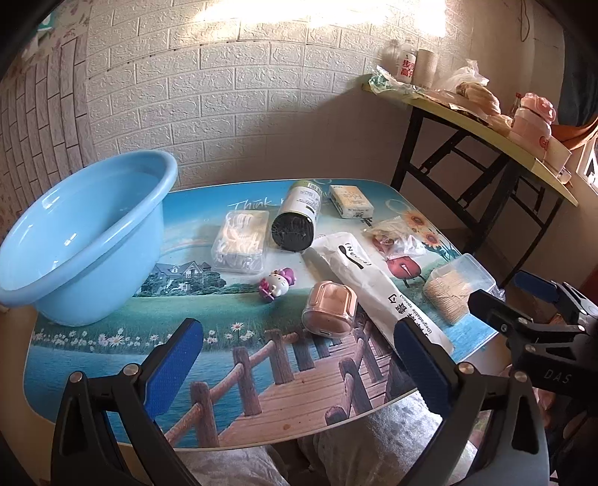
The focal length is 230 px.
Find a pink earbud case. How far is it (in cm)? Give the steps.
Pixel: (329, 310)
Opposite edges: (306, 303), (354, 316)
Apparent span = sqrt((354 - 306)**2 + (316 - 303)**2) = 50 px
True span ~ 3.8 cm
Distance = focal length * true span / apparent span = 230 * 3.8 / 50 = 17.5 cm
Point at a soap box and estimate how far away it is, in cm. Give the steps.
Pixel: (351, 200)
Opposite edges: (332, 201), (369, 201)
Apparent span = 369 - 332 = 37 px
True span ~ 5.4 cm
Distance = focal length * true span / apparent span = 230 * 5.4 / 37 = 33.6 cm
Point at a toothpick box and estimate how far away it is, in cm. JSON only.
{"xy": [458, 288], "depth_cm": 21.2}
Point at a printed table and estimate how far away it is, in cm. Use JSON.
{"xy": [232, 359], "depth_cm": 15.7}
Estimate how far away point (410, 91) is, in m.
0.378
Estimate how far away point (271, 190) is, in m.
0.358
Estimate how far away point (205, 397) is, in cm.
13.1
